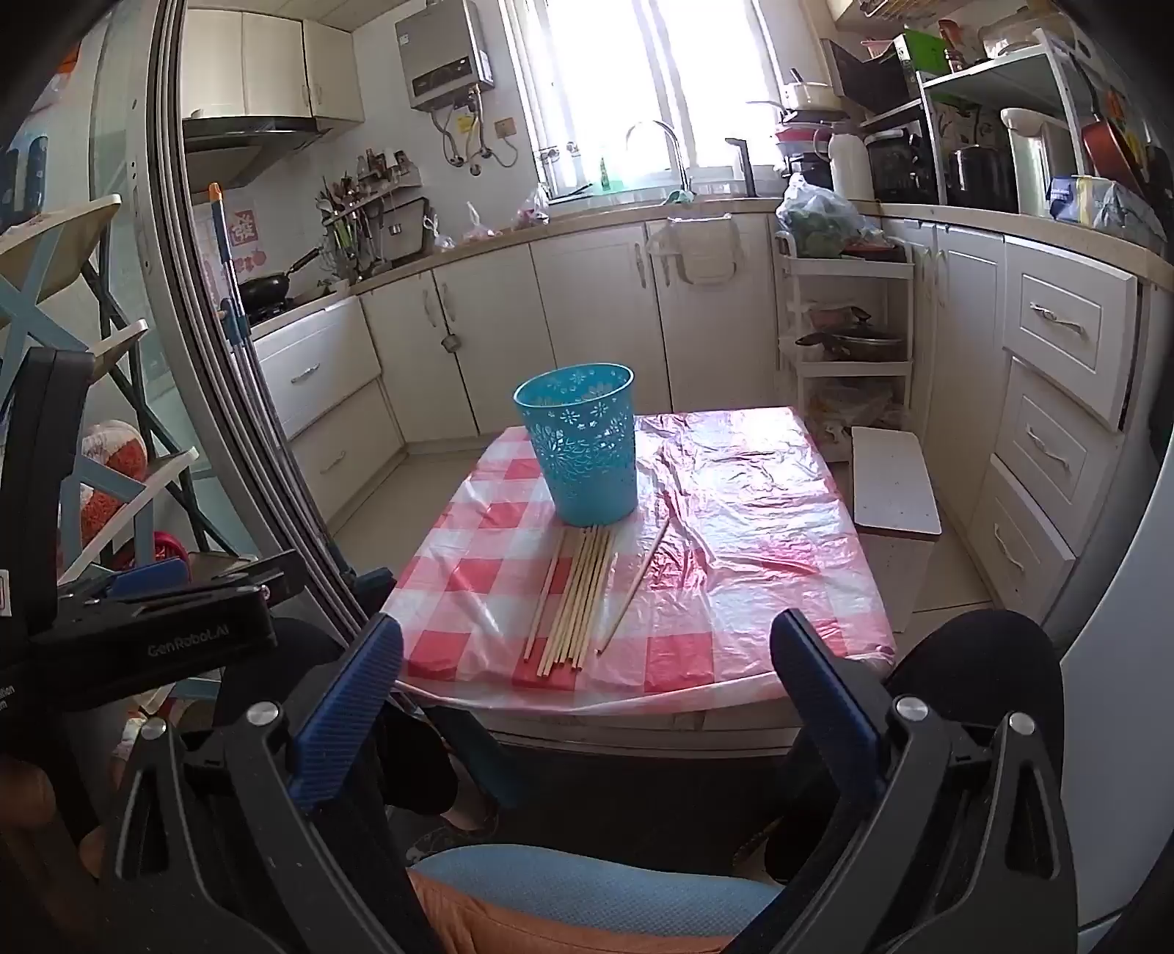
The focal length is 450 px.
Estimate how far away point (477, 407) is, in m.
1.652
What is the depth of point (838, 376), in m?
1.050
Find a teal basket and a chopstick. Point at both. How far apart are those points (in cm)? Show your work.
Teal basket: pixel (577, 412), depth ≈ 43.5 cm
Chopstick: pixel (650, 555), depth ≈ 45.6 cm
Difference in the image plane ≈ 16.1 cm
Depth difference = 45.6 - 43.5 = 2.1 cm
Straight-line distance = √(difference in the image plane² + depth difference²) = √(16.1² + 2.1²) = 16.2 cm
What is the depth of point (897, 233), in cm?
88.2
